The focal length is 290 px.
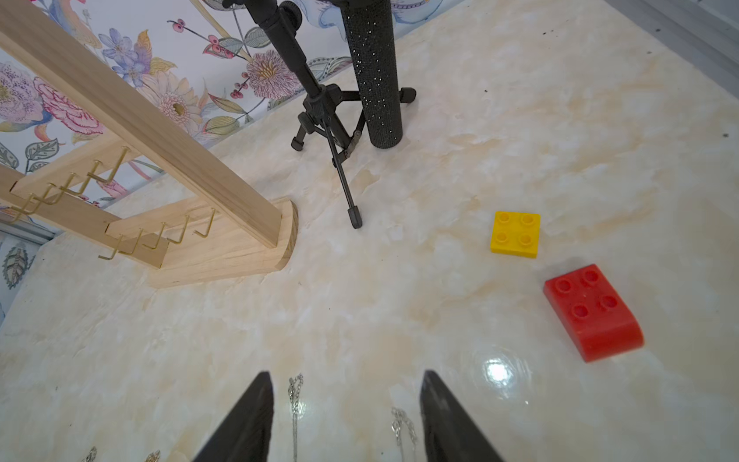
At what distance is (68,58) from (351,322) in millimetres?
265

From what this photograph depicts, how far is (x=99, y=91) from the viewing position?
17.2cm

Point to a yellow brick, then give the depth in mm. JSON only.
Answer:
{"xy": [516, 234], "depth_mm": 245}

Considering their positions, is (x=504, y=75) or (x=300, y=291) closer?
(x=300, y=291)

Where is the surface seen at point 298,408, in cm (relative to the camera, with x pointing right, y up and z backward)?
(-6.5, -14.6, -25.8)

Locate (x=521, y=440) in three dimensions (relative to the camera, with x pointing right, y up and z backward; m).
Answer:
(0.095, -0.124, -0.199)

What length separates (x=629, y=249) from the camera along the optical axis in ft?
0.727

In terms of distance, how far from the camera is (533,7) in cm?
35.7

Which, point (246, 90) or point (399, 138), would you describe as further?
point (246, 90)

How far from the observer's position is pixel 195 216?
0.974ft

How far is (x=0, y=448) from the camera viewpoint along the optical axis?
385 millimetres

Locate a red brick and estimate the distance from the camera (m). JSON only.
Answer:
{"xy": [592, 312], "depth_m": 0.199}

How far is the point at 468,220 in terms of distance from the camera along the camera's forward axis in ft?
0.902

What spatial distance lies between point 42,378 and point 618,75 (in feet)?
2.689

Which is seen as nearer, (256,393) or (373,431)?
(256,393)

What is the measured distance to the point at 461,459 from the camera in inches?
2.69

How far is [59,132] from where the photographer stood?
1.568 feet

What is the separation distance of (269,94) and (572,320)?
0.507 m

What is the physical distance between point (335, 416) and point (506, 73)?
1.183 feet
